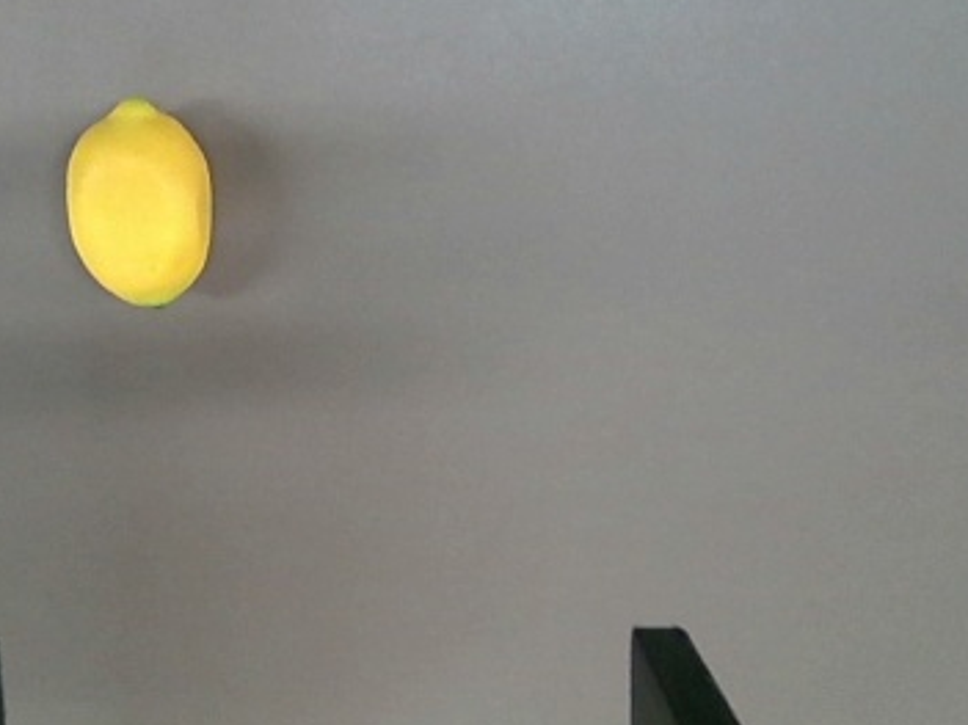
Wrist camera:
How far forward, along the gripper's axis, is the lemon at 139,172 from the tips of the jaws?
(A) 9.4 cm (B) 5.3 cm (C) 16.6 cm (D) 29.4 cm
(D) 29.4 cm
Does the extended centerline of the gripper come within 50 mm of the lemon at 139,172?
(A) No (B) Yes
(A) No
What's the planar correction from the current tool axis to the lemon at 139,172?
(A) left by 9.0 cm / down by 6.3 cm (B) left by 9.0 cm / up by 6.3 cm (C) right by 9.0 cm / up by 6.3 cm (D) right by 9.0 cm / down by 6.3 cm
(B) left by 9.0 cm / up by 6.3 cm
